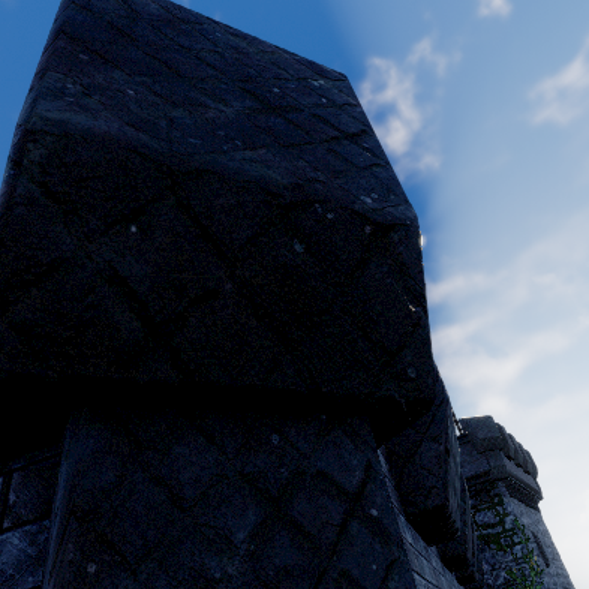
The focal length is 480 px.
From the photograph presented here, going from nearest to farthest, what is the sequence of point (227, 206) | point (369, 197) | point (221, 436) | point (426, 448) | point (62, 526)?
point (62, 526) → point (221, 436) → point (227, 206) → point (369, 197) → point (426, 448)

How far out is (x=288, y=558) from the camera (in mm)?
1196

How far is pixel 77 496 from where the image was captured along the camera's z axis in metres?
1.08

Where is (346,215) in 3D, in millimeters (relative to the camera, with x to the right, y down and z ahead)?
(187, -287, 1665)

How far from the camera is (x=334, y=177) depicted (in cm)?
174

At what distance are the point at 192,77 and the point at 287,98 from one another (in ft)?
1.40

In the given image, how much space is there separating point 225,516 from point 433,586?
108 inches

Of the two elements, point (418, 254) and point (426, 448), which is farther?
point (426, 448)

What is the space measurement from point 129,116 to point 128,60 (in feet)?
1.10

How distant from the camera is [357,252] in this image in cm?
164

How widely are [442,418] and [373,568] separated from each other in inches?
82.9

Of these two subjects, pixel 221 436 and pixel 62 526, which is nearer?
pixel 62 526

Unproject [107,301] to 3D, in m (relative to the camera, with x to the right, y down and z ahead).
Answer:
(-0.46, 0.01, 1.21)

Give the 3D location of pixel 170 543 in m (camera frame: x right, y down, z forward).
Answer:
(-0.27, 0.54, 1.10)

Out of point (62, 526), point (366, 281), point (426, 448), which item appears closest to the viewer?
point (62, 526)

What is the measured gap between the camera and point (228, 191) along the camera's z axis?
1464mm

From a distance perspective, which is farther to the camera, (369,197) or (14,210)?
(369,197)

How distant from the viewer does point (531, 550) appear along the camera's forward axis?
23.5m

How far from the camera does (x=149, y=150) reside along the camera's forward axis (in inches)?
54.2

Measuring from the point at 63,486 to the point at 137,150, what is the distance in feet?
2.88

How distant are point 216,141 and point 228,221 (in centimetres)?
30

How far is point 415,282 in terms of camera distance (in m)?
1.73

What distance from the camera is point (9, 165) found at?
122 cm
